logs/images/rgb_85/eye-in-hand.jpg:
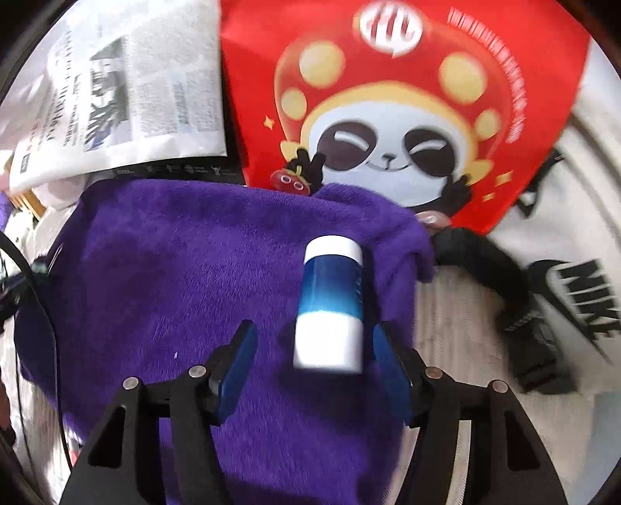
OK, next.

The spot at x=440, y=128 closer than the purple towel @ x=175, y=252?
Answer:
Yes.
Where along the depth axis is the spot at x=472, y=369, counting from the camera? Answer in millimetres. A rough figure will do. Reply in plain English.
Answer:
The photo places the spot at x=472, y=369 at a depth of 135 millimetres.
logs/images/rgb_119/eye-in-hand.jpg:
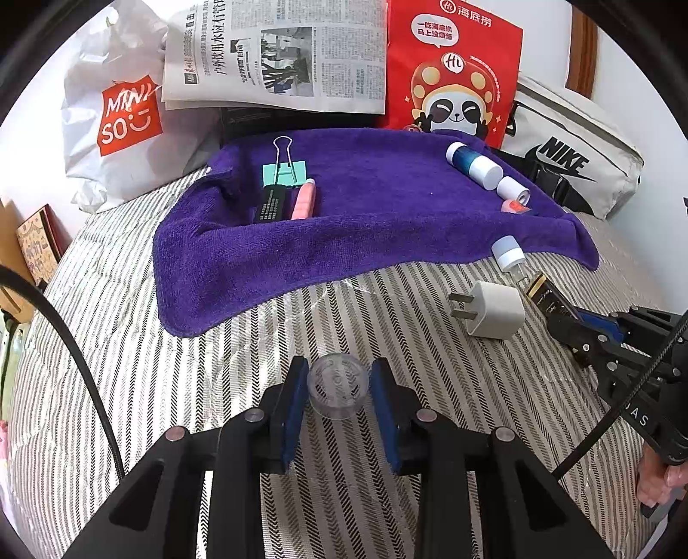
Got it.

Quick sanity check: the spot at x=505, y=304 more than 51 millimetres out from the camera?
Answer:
Yes.
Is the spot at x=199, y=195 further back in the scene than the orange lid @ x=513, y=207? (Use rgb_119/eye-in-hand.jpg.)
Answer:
No.
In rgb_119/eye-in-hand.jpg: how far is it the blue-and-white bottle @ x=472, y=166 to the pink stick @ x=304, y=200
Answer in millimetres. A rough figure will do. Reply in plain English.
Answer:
The blue-and-white bottle @ x=472, y=166 and the pink stick @ x=304, y=200 are 211 millimetres apart.
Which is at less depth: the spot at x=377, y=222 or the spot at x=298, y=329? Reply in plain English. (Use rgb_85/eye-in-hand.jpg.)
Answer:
For the spot at x=377, y=222 versus the spot at x=298, y=329, closer to the camera is the spot at x=298, y=329.
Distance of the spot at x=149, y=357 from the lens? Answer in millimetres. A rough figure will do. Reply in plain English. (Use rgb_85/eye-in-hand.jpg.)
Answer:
The spot at x=149, y=357 is at a depth of 125 millimetres.
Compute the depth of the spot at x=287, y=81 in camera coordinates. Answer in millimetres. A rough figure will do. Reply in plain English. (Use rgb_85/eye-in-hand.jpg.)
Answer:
The spot at x=287, y=81 is at a depth of 112 millimetres.
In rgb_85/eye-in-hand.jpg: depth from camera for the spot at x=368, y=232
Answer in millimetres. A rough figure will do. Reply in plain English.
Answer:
From the look of it, the spot at x=368, y=232 is 149 millimetres from the camera.
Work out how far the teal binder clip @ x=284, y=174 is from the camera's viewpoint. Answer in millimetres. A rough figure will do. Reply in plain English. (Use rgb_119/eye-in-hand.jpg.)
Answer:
The depth at the teal binder clip @ x=284, y=174 is 227 millimetres.
